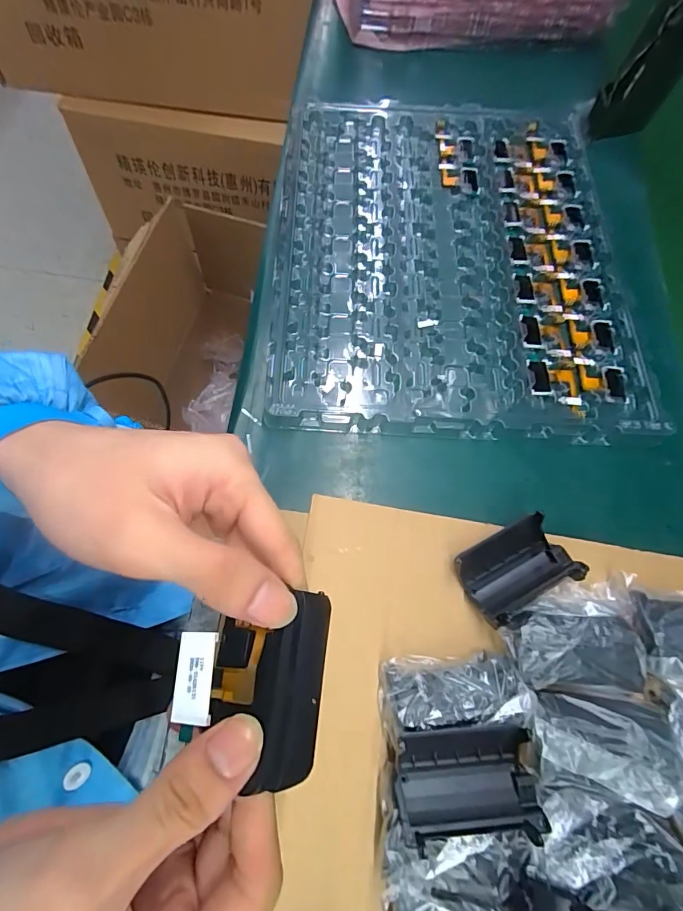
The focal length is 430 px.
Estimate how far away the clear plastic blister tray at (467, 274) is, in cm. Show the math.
Opposite edges: (263, 410), (664, 410)
True size: about 36.5 cm
Size in pixels = 664 - 263 = 401 px
Distance = focal length * true size / size in pixels = 430 * 36.5 / 401 = 39.1 cm
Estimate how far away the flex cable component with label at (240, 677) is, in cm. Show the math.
Opposite edges: (204, 630), (204, 728)
True size: about 3.6 cm
Size in pixels = 728 - 630 = 98 px
Distance = focal length * true size / size in pixels = 430 * 3.6 / 98 = 15.8 cm
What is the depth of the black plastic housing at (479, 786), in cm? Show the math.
Opposite edges: (392, 786), (535, 786)
True size: about 7.4 cm
Size in pixels = 535 - 392 = 143 px
Distance = focal length * true size / size in pixels = 430 * 7.4 / 143 = 22.3 cm
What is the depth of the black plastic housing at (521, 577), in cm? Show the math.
Opposite edges: (474, 607), (559, 545)
True size: about 6.7 cm
Size in pixels = sqrt((559 - 474)^2 + (607 - 545)^2) = 105 px
Distance = focal length * true size / size in pixels = 430 * 6.7 / 105 = 27.4 cm
